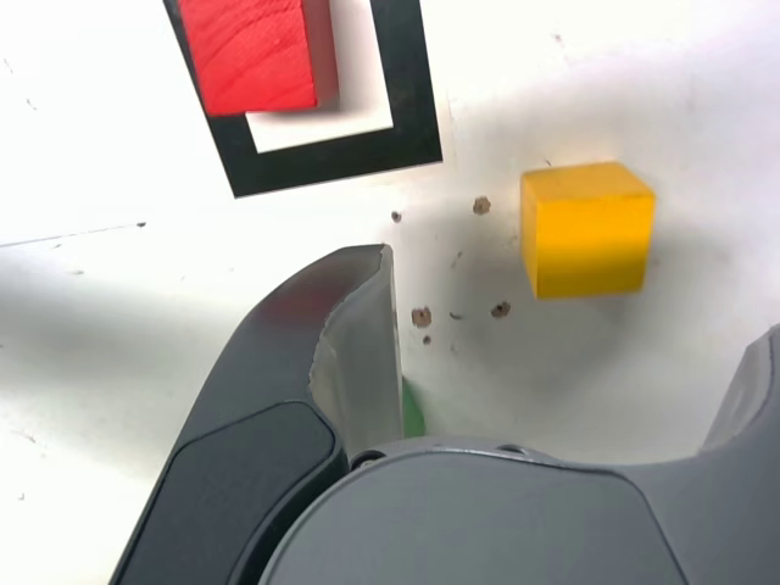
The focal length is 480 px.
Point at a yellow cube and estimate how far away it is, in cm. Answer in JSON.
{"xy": [586, 216], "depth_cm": 16.6}
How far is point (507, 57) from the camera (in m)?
0.181
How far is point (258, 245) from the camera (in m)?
0.233
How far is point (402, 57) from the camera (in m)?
0.185
